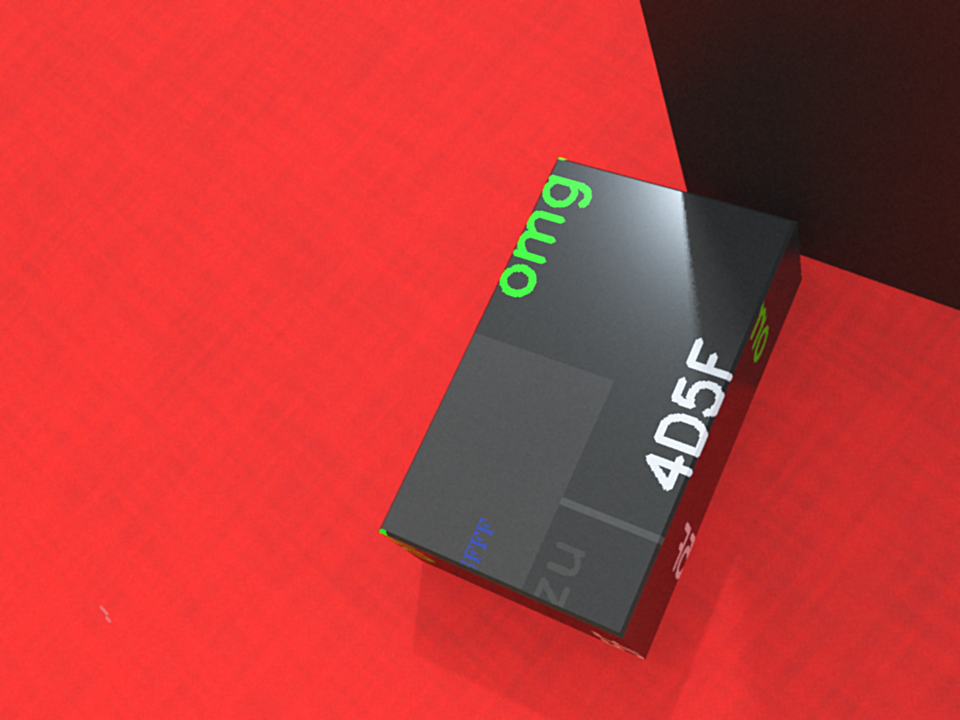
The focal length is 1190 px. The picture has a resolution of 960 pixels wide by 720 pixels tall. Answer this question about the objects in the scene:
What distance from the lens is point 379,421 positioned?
0.969ft

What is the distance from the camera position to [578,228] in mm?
265

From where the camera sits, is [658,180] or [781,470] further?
[658,180]

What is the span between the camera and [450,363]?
0.296m

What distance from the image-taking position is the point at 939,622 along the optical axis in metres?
0.242

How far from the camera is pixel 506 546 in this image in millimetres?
242

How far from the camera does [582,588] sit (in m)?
0.235

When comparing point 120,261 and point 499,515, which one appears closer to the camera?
point 499,515

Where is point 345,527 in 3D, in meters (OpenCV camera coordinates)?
(-0.033, 0.041, 0.287)

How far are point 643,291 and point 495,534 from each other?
0.199 feet

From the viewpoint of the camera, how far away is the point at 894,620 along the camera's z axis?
245 millimetres

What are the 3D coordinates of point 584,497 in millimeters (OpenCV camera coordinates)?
(21, 28, 242)

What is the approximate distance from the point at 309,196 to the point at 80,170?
0.078m

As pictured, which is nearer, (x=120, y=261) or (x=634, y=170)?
(x=634, y=170)

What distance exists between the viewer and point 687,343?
24.8cm

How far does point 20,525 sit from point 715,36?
0.217 meters

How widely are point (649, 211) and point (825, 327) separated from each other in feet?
0.164
